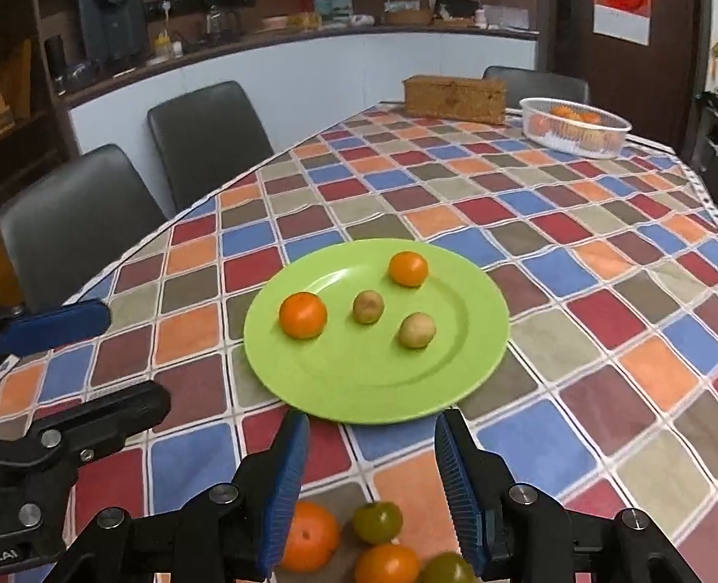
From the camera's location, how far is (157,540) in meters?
0.064

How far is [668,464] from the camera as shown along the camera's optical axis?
0.195 meters

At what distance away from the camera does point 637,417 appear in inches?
9.14

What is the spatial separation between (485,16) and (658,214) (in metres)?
1.730

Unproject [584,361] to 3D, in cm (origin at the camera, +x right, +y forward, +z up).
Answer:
(18.5, 28.2, -5.6)

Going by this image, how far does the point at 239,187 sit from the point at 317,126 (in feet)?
3.742

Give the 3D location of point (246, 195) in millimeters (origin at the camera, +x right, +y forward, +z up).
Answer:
(-179, 598, 155)

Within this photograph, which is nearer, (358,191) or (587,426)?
(587,426)

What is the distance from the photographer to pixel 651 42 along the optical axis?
4.540ft

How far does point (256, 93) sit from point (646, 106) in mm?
2063

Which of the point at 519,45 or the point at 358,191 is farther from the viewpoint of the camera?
the point at 519,45

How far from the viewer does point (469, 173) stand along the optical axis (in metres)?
0.598

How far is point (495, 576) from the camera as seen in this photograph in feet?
0.203

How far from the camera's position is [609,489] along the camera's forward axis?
19.5 centimetres

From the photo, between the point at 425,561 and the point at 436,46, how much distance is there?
2034mm

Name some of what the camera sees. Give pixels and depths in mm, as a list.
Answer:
- chairs (208,137): 1029 mm
- plate (367,392): 268 mm
- cloth (653,360): 271 mm
- oranges (303,316): 307 mm
- basket (575,126): 641 mm

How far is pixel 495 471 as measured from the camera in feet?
0.282

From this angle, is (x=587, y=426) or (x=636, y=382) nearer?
(x=587, y=426)
